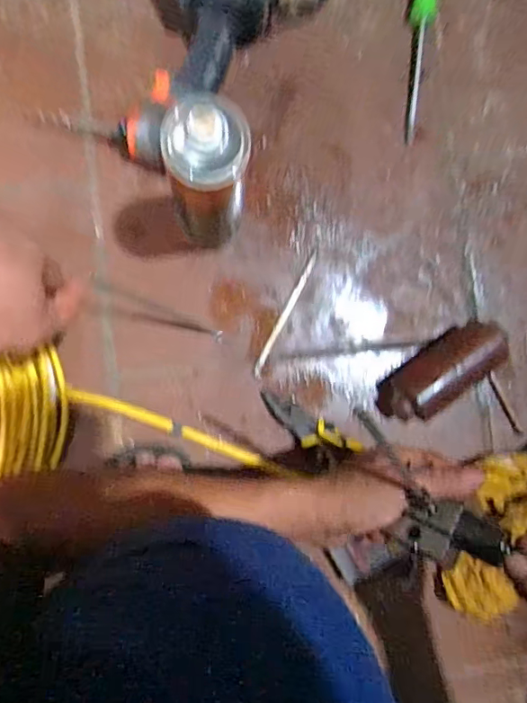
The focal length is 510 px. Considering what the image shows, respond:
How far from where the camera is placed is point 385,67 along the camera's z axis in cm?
56.9

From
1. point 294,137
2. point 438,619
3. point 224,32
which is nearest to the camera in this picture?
point 224,32

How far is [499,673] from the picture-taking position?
58.5 cm

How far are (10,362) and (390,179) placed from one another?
443 mm

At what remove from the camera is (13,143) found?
53.8 centimetres

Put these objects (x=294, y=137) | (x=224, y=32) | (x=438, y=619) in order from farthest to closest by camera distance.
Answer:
(x=438, y=619) > (x=294, y=137) > (x=224, y=32)

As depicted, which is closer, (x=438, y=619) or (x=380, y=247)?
(x=380, y=247)

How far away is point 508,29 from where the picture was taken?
0.573m

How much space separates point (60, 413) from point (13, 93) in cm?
34.1

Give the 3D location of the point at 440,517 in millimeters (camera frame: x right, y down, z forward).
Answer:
(128, 121, 372)

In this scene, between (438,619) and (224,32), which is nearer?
(224,32)

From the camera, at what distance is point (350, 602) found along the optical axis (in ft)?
1.768

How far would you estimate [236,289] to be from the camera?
0.548 metres

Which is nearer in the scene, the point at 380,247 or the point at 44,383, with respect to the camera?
the point at 44,383

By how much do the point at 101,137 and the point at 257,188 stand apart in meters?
0.172

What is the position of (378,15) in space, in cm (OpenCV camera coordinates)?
(12.7, -37.3, 56.8)

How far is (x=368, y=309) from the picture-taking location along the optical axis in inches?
22.15

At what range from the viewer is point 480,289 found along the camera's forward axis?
22.77 inches

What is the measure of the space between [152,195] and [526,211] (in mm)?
413

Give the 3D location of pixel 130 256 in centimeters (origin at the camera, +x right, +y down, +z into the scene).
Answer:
(-14.1, -10.1, 54.5)

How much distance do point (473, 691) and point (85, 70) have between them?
0.838 m

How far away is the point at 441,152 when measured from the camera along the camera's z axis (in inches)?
22.65

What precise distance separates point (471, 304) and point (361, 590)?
13.05 inches
